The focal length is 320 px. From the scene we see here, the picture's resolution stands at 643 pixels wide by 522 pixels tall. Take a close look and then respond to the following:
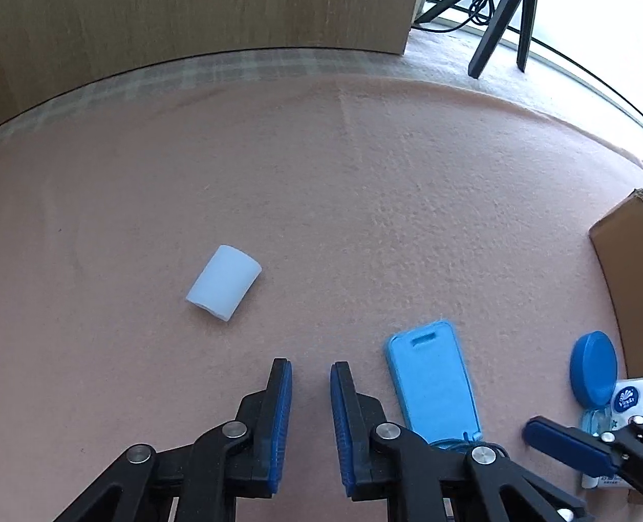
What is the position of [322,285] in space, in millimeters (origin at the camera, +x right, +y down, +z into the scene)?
(0, 11, 143)

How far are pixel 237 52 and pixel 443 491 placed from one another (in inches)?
11.83

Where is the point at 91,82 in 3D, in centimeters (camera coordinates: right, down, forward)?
(-20.2, -16.7, 19.1)

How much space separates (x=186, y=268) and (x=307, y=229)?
0.062m

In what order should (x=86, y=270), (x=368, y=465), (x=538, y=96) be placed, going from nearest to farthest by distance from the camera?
(x=368, y=465)
(x=86, y=270)
(x=538, y=96)

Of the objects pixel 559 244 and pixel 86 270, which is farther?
pixel 559 244

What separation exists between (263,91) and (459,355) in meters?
0.201

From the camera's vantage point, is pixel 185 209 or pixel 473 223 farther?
pixel 473 223

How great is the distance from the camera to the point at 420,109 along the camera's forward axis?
207 millimetres

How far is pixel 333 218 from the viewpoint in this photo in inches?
6.22

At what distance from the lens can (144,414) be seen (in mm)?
108

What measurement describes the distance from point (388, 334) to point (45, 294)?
0.181m

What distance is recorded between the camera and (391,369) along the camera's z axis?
0.129 metres

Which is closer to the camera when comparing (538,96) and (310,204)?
(310,204)

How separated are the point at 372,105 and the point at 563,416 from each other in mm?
240

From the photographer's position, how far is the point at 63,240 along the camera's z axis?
13.3 cm

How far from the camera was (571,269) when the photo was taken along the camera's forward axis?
0.172m

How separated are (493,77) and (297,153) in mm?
273

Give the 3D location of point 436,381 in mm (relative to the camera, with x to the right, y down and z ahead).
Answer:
(52, 53, 126)

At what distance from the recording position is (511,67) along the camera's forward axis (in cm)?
30.1

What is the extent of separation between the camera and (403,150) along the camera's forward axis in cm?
18.5

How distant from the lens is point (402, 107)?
205 mm

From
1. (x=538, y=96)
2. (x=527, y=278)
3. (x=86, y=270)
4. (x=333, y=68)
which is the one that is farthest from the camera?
(x=538, y=96)
